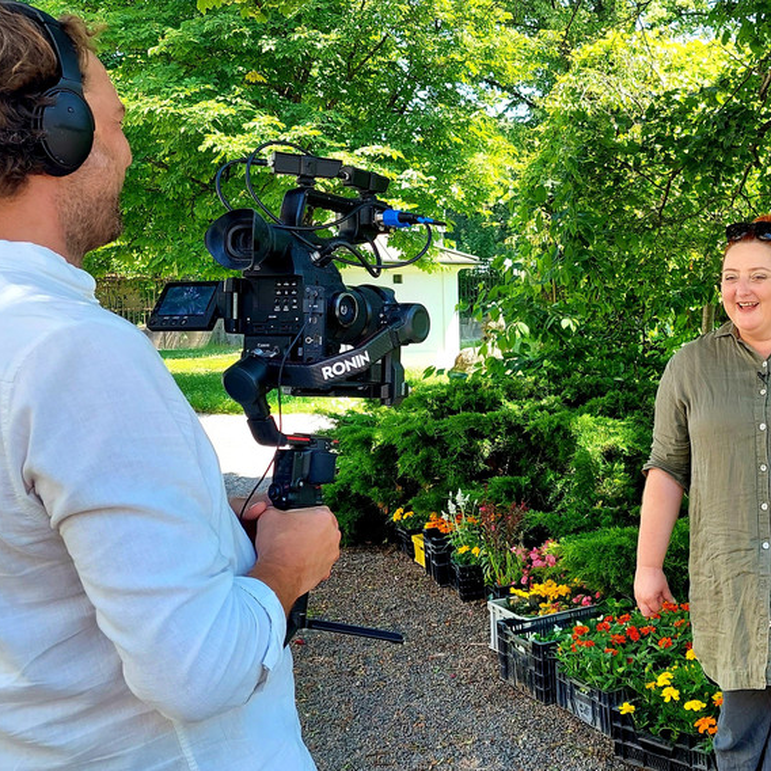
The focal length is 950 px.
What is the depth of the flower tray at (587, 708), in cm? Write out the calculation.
Endpoints: (557, 698), (621, 715)
Real size ≈ 27.1 cm
Size in the image = sqrt((621 - 557)^2 + (715 - 698)^2) = 66 px
Distance from the camera = focal length * real size / size in the image = 950 * 27.1 / 66 = 390.1 cm
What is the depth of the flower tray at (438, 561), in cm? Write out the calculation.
Endpoints: (436, 528), (441, 587)
Real size ≈ 37.0 cm
Size in the image = sqrt((441 - 436)^2 + (587 - 528)^2) = 59 px
Distance from the camera = focal length * real size / size in the image = 950 * 37.0 / 59 = 595.8 cm
